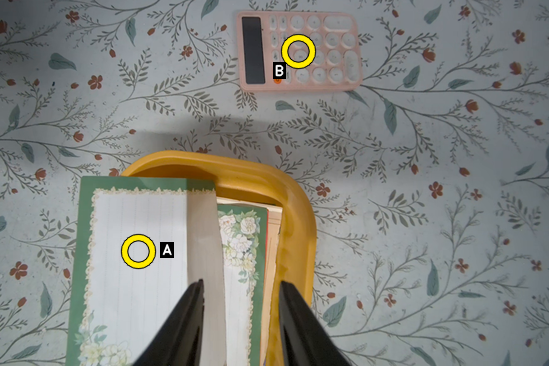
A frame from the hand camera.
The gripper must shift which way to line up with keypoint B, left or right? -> Confirmed: right.
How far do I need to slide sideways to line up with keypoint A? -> It comes to 0.081 m to the left.
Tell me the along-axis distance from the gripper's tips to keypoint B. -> 0.207 m forward.
